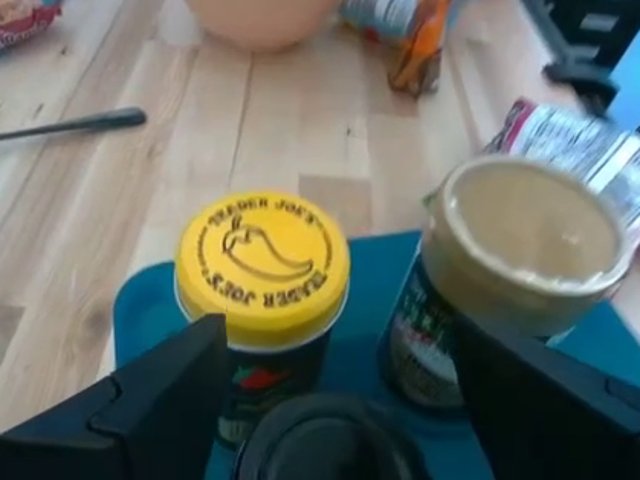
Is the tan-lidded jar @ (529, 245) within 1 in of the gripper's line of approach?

No.

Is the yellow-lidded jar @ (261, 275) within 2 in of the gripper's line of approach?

Yes.

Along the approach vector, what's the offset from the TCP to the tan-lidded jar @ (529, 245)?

About 0.041 m, forward only.

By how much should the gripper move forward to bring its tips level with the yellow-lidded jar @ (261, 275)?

Approx. 0.019 m.

